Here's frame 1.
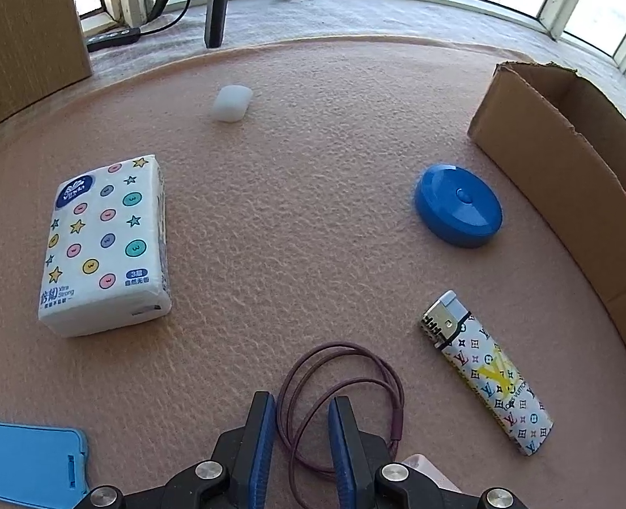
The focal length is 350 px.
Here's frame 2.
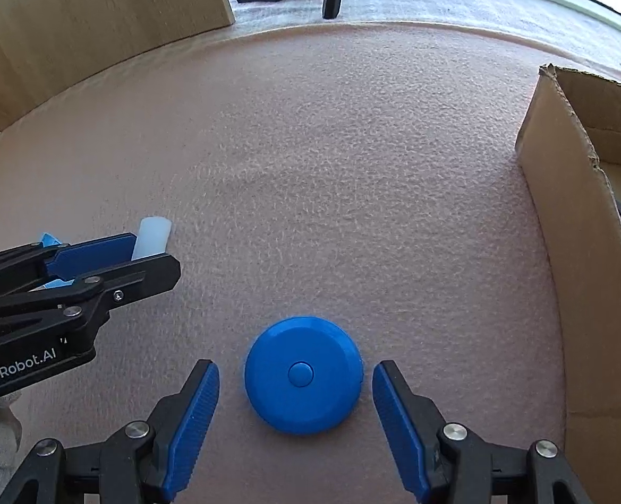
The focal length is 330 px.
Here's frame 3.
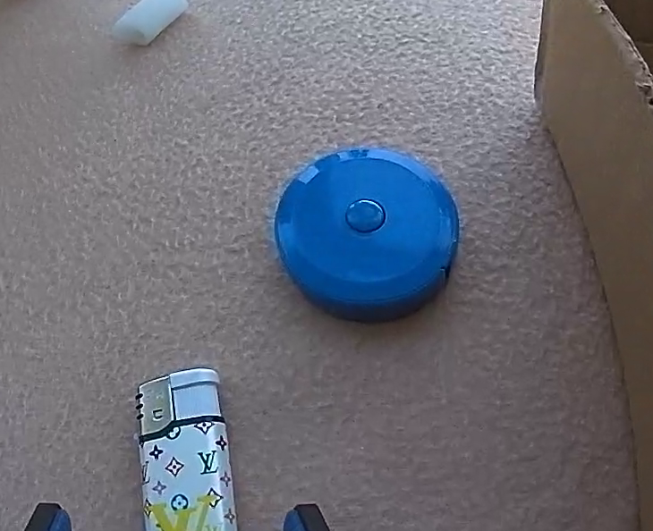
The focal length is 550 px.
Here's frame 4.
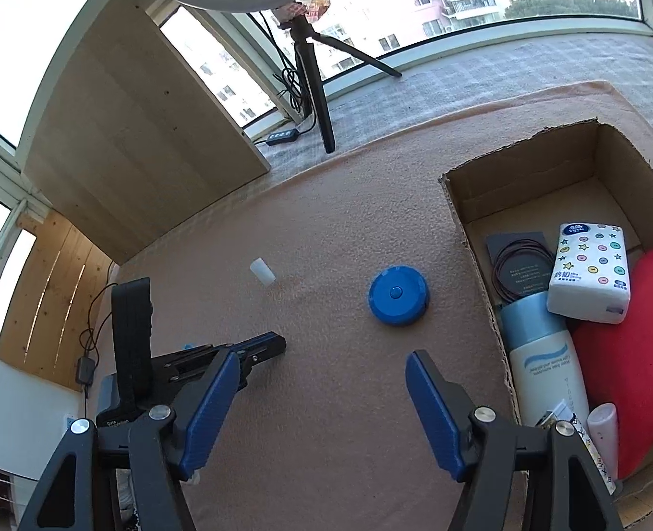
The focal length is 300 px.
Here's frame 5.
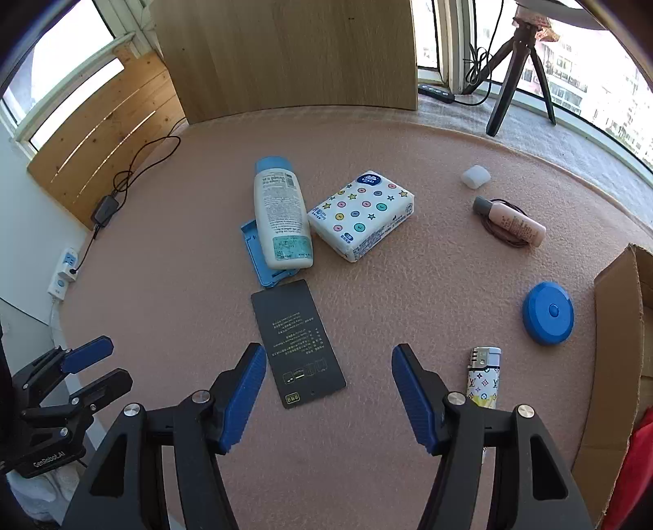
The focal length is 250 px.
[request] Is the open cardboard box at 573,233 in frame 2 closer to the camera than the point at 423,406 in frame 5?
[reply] no
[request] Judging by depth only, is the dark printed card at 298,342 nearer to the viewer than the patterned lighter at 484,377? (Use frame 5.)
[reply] no
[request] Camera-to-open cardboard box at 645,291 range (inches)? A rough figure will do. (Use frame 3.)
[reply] 4 in
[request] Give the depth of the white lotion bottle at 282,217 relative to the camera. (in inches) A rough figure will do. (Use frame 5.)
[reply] 8 in
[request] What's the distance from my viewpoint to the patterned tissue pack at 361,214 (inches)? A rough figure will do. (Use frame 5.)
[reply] 7 in
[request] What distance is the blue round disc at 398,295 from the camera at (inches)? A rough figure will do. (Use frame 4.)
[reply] 9 in
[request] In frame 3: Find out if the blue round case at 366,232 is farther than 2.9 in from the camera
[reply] yes
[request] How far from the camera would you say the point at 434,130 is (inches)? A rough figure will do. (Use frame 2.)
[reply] 7 in
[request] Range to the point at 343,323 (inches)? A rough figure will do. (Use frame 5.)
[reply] 7 in
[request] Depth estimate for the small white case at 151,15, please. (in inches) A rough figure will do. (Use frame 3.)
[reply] 8 in
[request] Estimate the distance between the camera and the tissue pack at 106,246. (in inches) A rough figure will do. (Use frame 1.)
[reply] 5 in
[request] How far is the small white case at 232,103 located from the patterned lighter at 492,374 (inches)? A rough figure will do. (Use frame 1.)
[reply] 8 in
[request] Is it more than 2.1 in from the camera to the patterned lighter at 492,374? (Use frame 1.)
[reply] yes
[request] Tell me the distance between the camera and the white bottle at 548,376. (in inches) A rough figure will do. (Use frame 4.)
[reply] 5 in
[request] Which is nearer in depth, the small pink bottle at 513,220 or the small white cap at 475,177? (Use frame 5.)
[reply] the small pink bottle
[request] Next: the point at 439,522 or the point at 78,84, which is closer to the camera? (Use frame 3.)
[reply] the point at 439,522
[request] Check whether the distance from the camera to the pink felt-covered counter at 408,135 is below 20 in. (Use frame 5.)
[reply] yes
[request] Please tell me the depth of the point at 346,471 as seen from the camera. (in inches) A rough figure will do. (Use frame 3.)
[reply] 5 in
